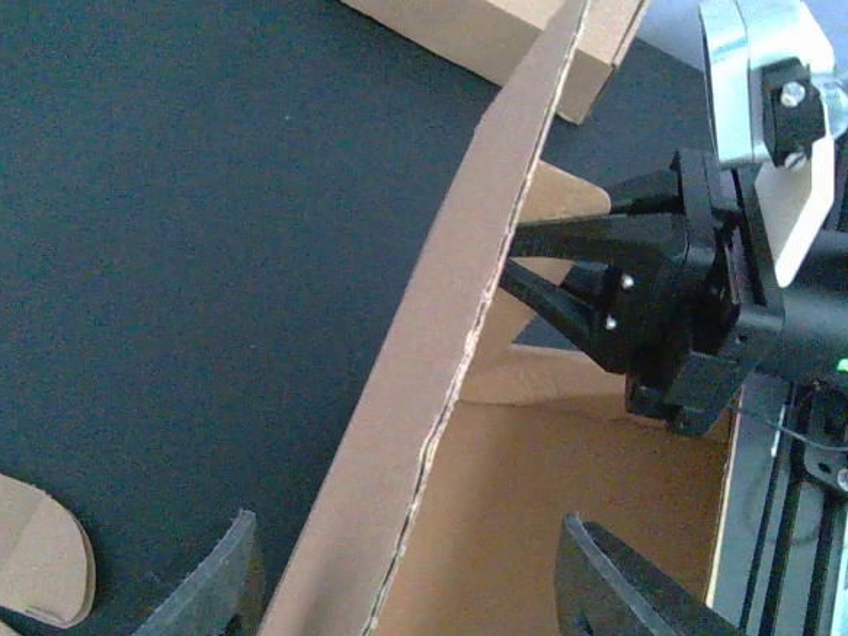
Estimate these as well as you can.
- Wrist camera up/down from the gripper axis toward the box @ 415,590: down
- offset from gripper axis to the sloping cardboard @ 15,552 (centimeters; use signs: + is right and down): (-21.3, 15.5)
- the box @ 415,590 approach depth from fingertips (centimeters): 16.6
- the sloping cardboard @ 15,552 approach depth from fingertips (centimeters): 15.2
